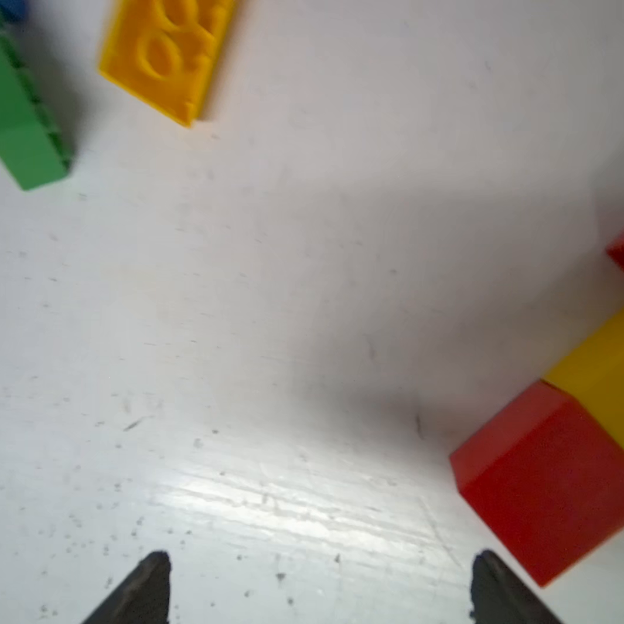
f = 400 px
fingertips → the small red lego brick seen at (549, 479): 6 cm.
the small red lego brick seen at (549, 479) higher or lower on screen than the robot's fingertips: Higher.
